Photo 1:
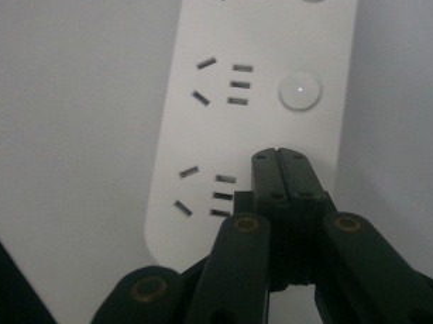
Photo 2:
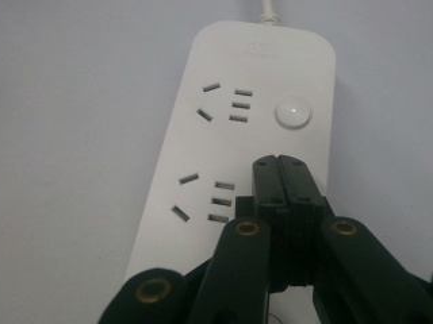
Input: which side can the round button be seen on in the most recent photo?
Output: right
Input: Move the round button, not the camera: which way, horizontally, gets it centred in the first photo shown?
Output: left
